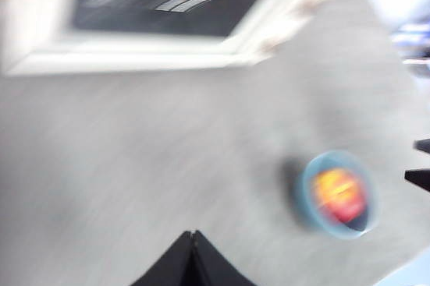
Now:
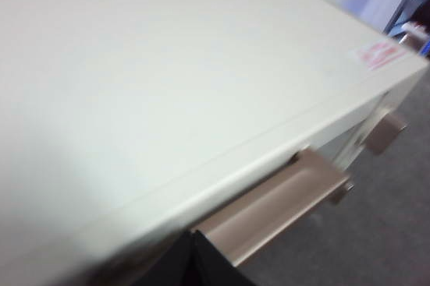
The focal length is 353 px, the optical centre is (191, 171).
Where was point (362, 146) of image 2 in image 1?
[295, 13]
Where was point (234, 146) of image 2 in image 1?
out of view
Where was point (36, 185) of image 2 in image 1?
out of view
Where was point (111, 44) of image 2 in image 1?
out of view
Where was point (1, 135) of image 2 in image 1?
out of view
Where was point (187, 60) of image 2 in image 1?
out of view
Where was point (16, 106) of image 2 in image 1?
out of view
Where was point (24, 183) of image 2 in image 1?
out of view
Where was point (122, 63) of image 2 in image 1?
out of view
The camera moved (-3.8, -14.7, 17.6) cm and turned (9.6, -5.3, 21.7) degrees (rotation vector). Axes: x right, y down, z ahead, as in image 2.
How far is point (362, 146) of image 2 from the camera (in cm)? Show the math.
Same point in image 1: (295, 13)
Lens distortion: small
Corrected for the turn = (295, 13) rotated by (-9.6, 5.3, -21.7) degrees = (270, 44)
Parallax in y = 44 - 146 = -102 px
Pixels from centre = 44 - 171 = -127 px
Depth = (focal length * move down - pixels from centre * move ahead) / parallax = (353 * (-14.7) - (-127) * 17.6) / (-102) = (-5189.1 - (-2235.2)) / (-102) = -2953.9 / (-102) = 29.0 cm
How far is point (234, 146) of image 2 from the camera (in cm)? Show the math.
Same point in image 1: out of view, so can't triangulate
Depth ≈ 17.6 cm
